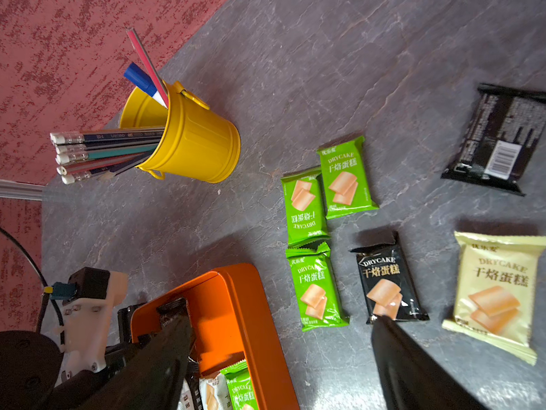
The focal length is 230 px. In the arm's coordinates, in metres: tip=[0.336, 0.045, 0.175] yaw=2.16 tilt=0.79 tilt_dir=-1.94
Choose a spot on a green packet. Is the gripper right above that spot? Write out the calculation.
Green packet: at (319, 303)
Where the gripper would land: (360, 277)
Offset right in the image ~ -0.039 m
Offset up in the image ~ -0.027 m
Image right, in the arm's axes = (cos(yaw), sin(yaw)) = (cos(2.16), sin(2.16)) = (-0.556, 0.831)
Image up, in the arm's axes = (-sin(yaw), cos(yaw)) = (-0.831, -0.556)
Move = offset right * image right + offset up * image up = -0.039 * (-0.556, 0.831) + (-0.027) * (-0.831, -0.556) = (0.044, -0.017) m
New position = tip + move = (0.336, 0.045) + (0.044, -0.017) = (0.380, 0.028) m
Length of the move = sqrt(0.044**2 + (-0.017)**2) = 0.047 m
Lined up (within 0.02 m)? 0.047 >= 0.02, so no
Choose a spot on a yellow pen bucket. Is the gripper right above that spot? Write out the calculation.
Yellow pen bucket: at (198, 148)
Where the gripper would land: (360, 277)
Offset right in the image ~ -0.161 m
Offset up in the image ~ 0.133 m
Image right, in the arm's axes = (cos(yaw), sin(yaw)) = (cos(2.16), sin(2.16)) = (-0.556, 0.831)
Image up, in the arm's axes = (-sin(yaw), cos(yaw)) = (-0.831, -0.556)
Move = offset right * image right + offset up * image up = -0.161 * (-0.556, 0.831) + 0.133 * (-0.831, -0.556) = (-0.021, -0.208) m
New position = tip + move = (0.336, 0.045) + (-0.021, -0.208) = (0.315, -0.163) m
Length of the move = sqrt((-0.021)**2 + (-0.208)**2) = 0.209 m
Lined up (within 0.02 m)? 0.209 >= 0.02, so no
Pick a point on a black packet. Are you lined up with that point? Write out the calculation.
Black packet: at (510, 117)
Where the gripper would land: (360, 277)
Offset right in the image ~ 0.123 m
Offset up in the image ~ 0.125 m
Image right, in the arm's axes = (cos(yaw), sin(yaw)) = (cos(2.16), sin(2.16)) = (-0.556, 0.831)
Image up, in the arm's axes = (-sin(yaw), cos(yaw)) = (-0.831, -0.556)
Move = offset right * image right + offset up * image up = 0.123 * (-0.556, 0.831) + 0.125 * (-0.831, -0.556) = (-0.172, 0.033) m
New position = tip + move = (0.336, 0.045) + (-0.172, 0.033) = (0.164, 0.078) m
Length of the move = sqrt((-0.172)**2 + 0.033**2) = 0.175 m
Lined up (within 0.02 m)? 0.175 >= 0.02, so no
